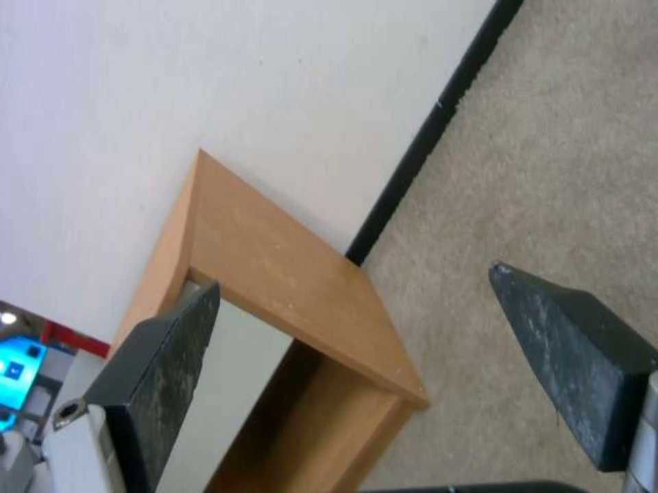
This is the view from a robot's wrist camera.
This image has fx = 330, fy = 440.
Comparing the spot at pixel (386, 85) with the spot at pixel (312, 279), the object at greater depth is the spot at pixel (386, 85).
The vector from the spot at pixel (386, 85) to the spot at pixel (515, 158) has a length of 0.284 meters.
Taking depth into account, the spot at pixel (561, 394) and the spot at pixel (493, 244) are 0.573 meters apart.
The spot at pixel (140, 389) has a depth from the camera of 0.075 meters.
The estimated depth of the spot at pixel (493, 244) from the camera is 0.609 meters.
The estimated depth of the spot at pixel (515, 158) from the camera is 0.635 meters.
